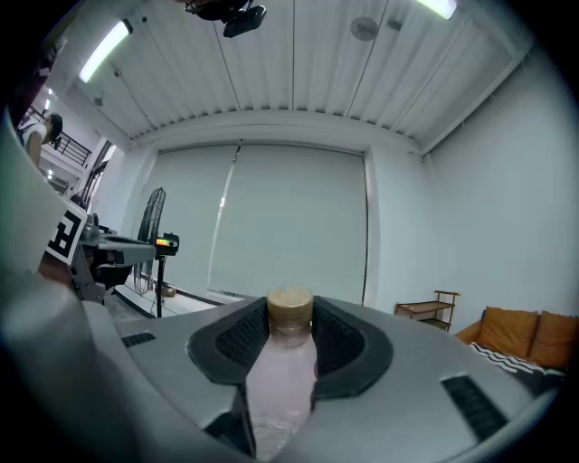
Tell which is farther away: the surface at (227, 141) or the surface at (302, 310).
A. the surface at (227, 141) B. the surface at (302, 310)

A

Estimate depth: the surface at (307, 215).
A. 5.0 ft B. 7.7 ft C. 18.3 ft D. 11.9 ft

A

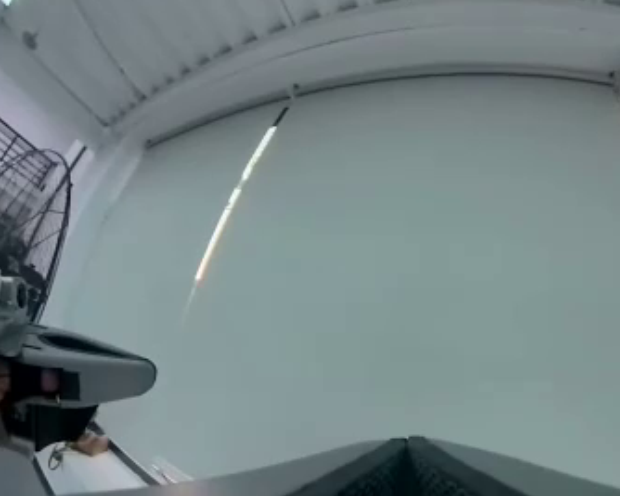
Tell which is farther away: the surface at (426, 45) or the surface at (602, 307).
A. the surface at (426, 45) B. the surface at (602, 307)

A

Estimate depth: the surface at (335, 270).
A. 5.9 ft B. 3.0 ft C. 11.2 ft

B

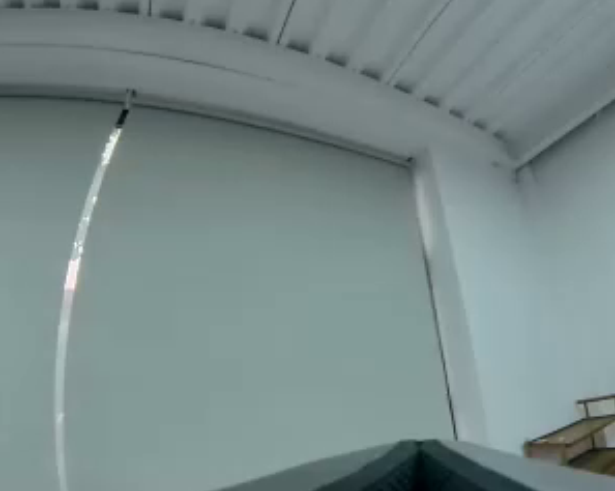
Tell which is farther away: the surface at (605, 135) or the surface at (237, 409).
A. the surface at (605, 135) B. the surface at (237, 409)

A

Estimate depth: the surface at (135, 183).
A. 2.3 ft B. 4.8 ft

B

